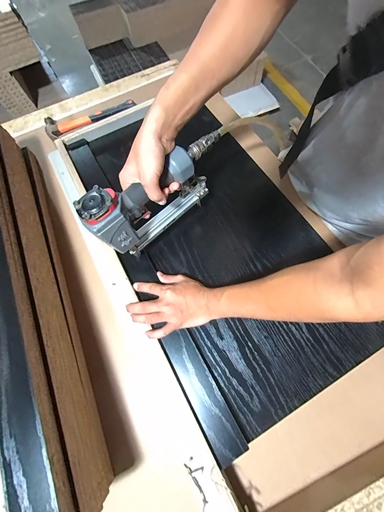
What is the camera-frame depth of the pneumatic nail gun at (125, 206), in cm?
39.1
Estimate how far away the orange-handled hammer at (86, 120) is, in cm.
63.9
